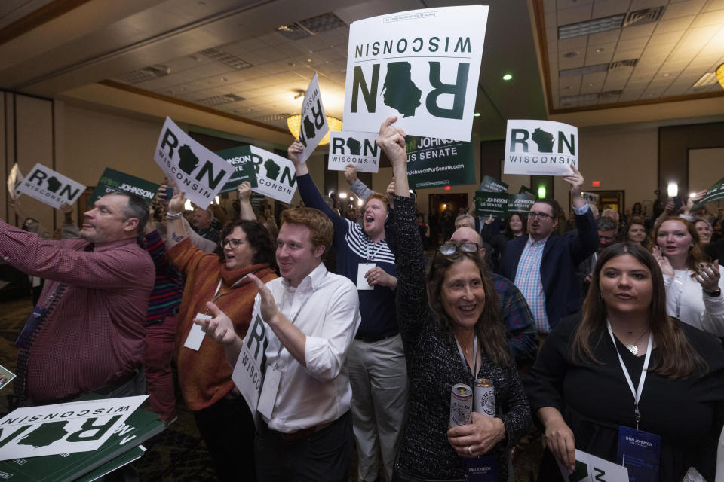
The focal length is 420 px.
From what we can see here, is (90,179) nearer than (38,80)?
No

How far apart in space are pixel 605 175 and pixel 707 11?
8.06 m

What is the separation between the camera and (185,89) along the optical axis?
1017 cm

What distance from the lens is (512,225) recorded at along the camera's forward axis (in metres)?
5.62

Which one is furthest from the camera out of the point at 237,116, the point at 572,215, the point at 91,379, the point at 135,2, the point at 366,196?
the point at 237,116

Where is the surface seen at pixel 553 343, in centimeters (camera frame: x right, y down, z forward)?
(73, 39, 160)

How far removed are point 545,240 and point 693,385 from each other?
1858mm

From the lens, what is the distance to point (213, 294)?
2.15 meters

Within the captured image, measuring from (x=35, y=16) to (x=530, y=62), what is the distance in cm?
811

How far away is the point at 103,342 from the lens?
182 centimetres

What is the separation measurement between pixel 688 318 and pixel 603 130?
13.8m

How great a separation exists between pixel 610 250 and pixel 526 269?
60.9 inches

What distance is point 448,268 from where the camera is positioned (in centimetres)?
160

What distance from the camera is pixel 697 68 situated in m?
9.07

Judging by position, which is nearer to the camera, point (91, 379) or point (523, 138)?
point (91, 379)

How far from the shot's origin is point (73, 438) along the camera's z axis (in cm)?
109

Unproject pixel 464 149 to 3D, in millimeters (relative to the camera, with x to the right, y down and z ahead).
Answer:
(758, -680, 3104)

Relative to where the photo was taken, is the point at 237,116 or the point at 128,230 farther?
the point at 237,116

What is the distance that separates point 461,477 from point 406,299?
620 mm

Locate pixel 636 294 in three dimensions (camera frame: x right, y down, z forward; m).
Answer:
(0.97, 0.19, 1.48)

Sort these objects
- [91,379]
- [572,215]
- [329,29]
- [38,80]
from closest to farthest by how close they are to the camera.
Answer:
[91,379], [329,29], [38,80], [572,215]

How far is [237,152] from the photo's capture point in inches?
144

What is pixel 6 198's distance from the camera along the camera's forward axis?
8773 millimetres
